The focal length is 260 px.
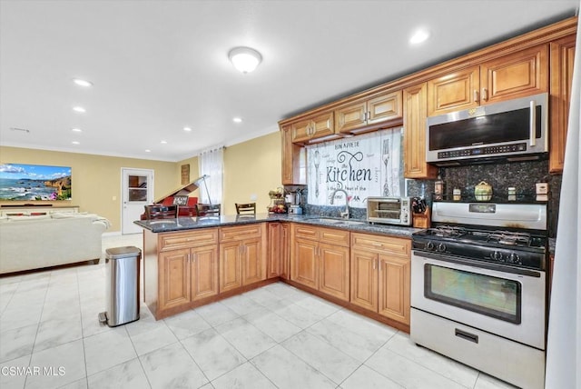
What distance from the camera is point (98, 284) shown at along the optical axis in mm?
3475

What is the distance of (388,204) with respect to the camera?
277cm

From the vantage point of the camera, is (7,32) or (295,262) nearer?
(7,32)

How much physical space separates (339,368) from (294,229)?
1697 millimetres

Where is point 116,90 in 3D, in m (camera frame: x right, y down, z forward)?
(-2.07, -1.24, 3.07)

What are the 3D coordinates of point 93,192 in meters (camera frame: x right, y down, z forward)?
(-5.46, -0.06, 7.16)

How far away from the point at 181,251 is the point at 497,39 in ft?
11.0

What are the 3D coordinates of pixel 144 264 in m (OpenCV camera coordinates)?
(-1.60, 0.76, 2.82)

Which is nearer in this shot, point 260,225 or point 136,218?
point 260,225

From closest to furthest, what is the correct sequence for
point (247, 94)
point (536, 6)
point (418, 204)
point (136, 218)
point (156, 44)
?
point (536, 6) → point (156, 44) → point (418, 204) → point (247, 94) → point (136, 218)

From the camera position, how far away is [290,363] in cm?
188

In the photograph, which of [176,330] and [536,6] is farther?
[176,330]

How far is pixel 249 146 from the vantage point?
5.34 meters

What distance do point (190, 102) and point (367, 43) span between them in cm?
241

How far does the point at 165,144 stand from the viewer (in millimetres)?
6273

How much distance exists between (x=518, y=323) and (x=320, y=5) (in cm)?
242

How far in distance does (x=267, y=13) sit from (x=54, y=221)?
14.8 feet

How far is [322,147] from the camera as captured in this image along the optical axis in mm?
3760

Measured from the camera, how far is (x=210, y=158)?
657 cm

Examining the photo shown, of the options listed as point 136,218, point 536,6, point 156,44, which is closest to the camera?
point 536,6

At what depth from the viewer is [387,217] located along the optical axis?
9.02ft

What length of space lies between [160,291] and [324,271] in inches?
67.4

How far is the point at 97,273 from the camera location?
13.1 feet
